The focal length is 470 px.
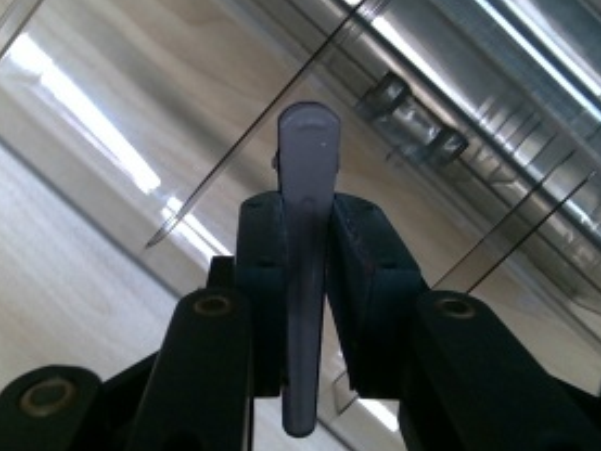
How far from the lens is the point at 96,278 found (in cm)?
21.0

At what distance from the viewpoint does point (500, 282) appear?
22.0 centimetres

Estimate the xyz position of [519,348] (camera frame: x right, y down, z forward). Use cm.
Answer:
(2.9, 1.6, 6.4)

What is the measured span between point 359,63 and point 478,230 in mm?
91

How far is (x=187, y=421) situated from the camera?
0.050 meters

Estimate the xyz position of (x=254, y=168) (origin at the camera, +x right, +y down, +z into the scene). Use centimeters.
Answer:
(-2.0, -2.5, 20.8)

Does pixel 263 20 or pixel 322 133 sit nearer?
pixel 322 133

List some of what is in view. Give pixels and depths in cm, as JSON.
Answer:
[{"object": "thin grey plastic utensil", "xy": [304, 250], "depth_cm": 9.8}]

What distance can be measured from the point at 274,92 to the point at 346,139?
0.123 feet

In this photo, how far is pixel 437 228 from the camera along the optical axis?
215 mm

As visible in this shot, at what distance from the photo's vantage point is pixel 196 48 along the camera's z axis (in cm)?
20.0

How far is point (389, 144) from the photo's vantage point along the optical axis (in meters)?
0.209

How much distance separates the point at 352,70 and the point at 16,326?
19.2 cm

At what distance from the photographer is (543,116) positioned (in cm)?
21.2

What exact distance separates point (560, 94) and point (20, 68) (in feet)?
0.776

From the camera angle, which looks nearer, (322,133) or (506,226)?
(322,133)

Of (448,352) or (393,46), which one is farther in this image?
(393,46)

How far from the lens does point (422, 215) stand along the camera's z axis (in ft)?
0.702
